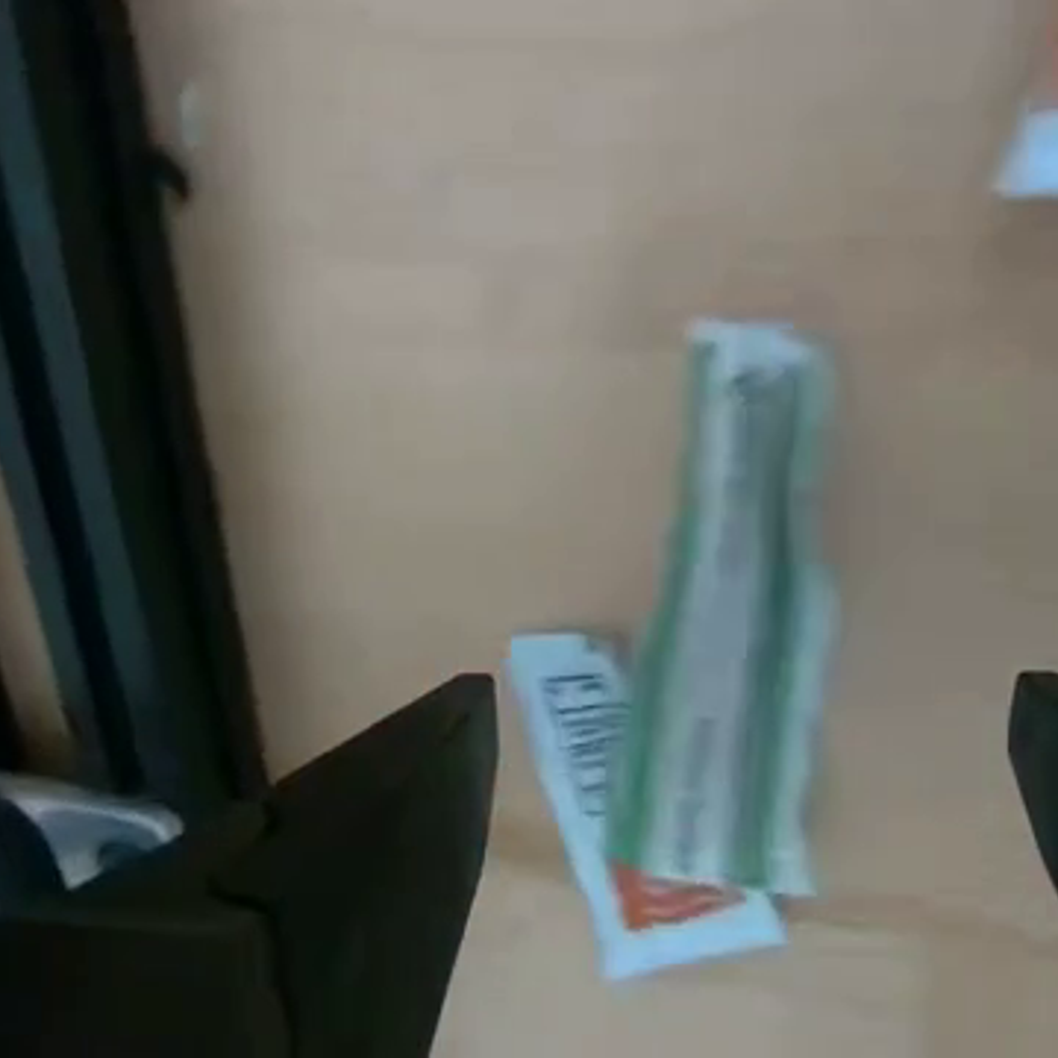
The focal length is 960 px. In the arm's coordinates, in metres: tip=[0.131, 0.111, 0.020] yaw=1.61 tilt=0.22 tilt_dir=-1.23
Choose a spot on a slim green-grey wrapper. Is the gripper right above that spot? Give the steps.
Slim green-grey wrapper: pixel (727, 601)
Going straight down, the gripper lands at: (779, 569)
Offset right in the picture ≈ -0.008 m
Offset up in the picture ≈ -0.006 m
Picture right, in the arm's axes = (cos(yaw), sin(yaw)) = (cos(1.61), sin(1.61)) = (-0.039, 0.999)
Picture up, in the arm's axes = (-sin(yaw), cos(yaw)) = (-0.999, -0.039)
Move = offset right × picture right + offset up × picture up = -0.008 × (-0.039, 0.999) + (-0.006) × (-0.999, -0.039) = (0.006, -0.008) m
Goal = tip + move = (0.131, 0.111) + (0.006, -0.008) = (0.137, 0.103) m
Length of the move = √(0.006² + (-0.008)²) = 0.010 m
Lined up (within 0.02 m)? 0.010 < 0.02, so yes
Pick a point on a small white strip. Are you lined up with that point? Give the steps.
Small white strip: pixel (598, 794)
Going straight down, the gripper lands at: (779, 569)
Offset right in the picture ≈ -0.029 m
Offset up in the picture ≈ -0.042 m
Picture right, in the arm's axes = (cos(yaw), sin(yaw)) = (cos(1.61), sin(1.61)) = (-0.039, 0.999)
Picture up, in the arm's axes = (-sin(yaw), cos(yaw)) = (-0.999, -0.039)
Move = offset right × picture right + offset up × picture up = -0.029 × (-0.039, 0.999) + (-0.042) × (-0.999, -0.039) = (0.043, -0.027) m
Goal = tip + move = (0.131, 0.111) + (0.043, -0.027) = (0.174, 0.084) m
Length of the move = √(0.043² + (-0.027)²) = 0.051 m
Lined up (within 0.02 m)? 0.051 ≥ 0.02, so no
